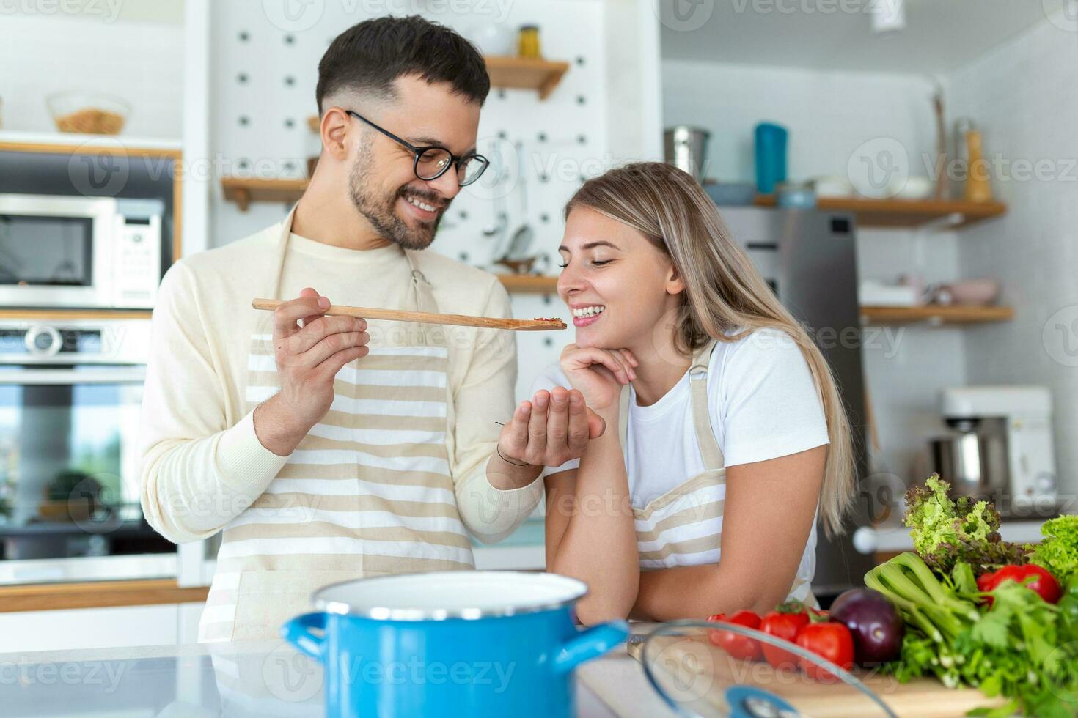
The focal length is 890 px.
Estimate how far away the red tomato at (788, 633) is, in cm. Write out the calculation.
Opposite edges: (785, 612), (785, 670)
True size ≈ 4.9 cm
Apparent size = 670 − 612 = 58 px
Depth = focal length × true size ÷ apparent size = 890 × 4.9 ÷ 58 = 75.2 cm
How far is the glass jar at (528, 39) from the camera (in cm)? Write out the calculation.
Opposite edges: (529, 24), (529, 59)
True size ≈ 11.1 cm
Apparent size = 59 − 24 = 35 px
Depth = focal length × true size ÷ apparent size = 890 × 11.1 ÷ 35 = 282.3 cm
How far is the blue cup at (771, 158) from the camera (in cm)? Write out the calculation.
Opposite edges: (771, 121), (771, 194)
True size ≈ 27.5 cm
Apparent size = 194 − 121 = 73 px
Depth = focal length × true size ÷ apparent size = 890 × 27.5 ÷ 73 = 335.3 cm
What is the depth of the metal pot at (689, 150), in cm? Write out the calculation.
Opposite edges: (697, 126), (697, 180)
True size ≈ 17.8 cm
Apparent size = 180 − 126 = 54 px
Depth = focal length × true size ÷ apparent size = 890 × 17.8 ÷ 54 = 293.4 cm
